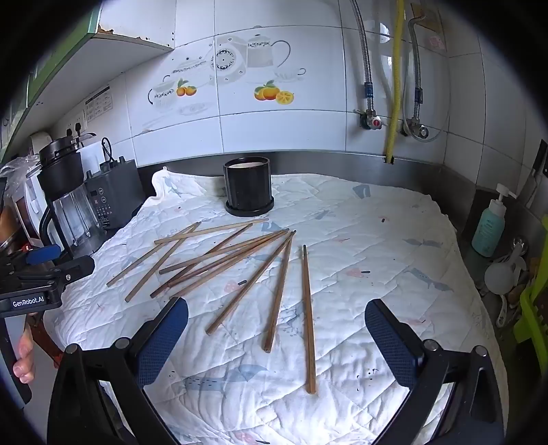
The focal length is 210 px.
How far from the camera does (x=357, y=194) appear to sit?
488 mm

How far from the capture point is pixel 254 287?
0.282 metres

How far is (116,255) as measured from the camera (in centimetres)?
34.8

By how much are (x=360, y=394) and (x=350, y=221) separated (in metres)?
0.335

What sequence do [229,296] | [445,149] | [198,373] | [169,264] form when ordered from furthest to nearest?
[445,149] > [169,264] > [229,296] > [198,373]

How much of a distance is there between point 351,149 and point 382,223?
22.5 cm

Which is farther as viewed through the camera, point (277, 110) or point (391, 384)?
point (277, 110)

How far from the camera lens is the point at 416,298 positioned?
234mm

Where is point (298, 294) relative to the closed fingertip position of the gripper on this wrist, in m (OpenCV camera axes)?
(0.029, 0.040, 0.138)

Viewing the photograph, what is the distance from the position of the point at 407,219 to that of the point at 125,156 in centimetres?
86.8

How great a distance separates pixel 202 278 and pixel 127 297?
133 millimetres

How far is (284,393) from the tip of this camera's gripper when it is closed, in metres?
0.118

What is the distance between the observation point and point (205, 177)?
548 millimetres

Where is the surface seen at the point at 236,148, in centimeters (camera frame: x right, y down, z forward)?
(-10.7, -23.9, 53.3)

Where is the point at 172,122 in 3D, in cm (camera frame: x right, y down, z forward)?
(-30.2, -33.4, 49.4)

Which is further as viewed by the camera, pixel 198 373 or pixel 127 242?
pixel 127 242

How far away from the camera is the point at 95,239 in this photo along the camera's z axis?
0.385 m

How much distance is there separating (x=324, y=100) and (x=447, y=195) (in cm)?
42.7

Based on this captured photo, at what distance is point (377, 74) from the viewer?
36.7 centimetres

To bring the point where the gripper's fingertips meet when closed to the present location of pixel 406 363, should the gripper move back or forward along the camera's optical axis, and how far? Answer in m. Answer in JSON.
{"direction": "back", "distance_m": 0.073}

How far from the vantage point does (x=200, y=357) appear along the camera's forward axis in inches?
7.57

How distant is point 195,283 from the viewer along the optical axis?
0.931 feet

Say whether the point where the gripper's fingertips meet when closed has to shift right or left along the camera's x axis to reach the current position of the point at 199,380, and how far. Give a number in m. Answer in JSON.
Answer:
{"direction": "left", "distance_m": 0.079}

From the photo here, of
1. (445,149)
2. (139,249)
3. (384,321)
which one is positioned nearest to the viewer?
(384,321)

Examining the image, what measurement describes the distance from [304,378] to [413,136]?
0.571 meters

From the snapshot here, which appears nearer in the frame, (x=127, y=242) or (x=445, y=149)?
(x=127, y=242)

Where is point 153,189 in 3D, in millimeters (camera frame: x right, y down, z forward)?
(-388, -150, 576)
